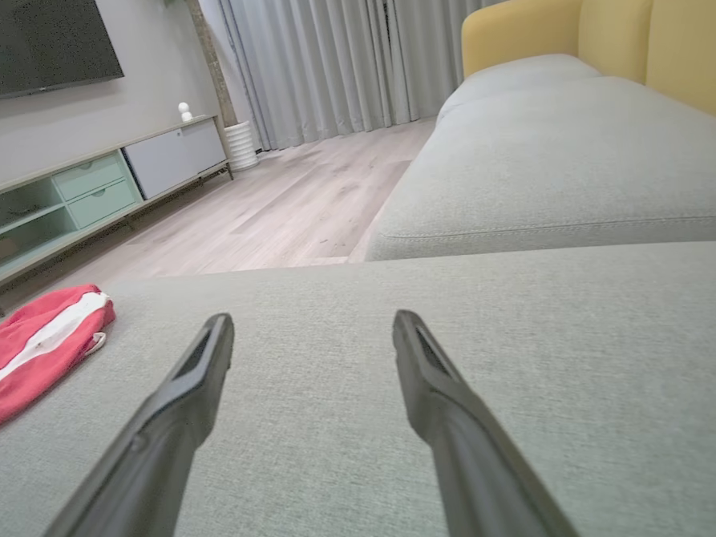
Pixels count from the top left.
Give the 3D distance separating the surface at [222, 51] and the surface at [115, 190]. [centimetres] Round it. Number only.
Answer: 206
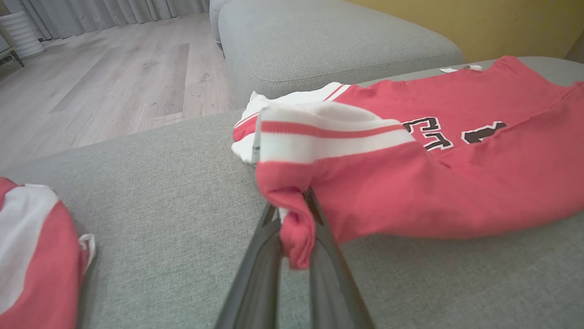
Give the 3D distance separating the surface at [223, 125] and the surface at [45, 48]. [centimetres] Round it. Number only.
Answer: 338
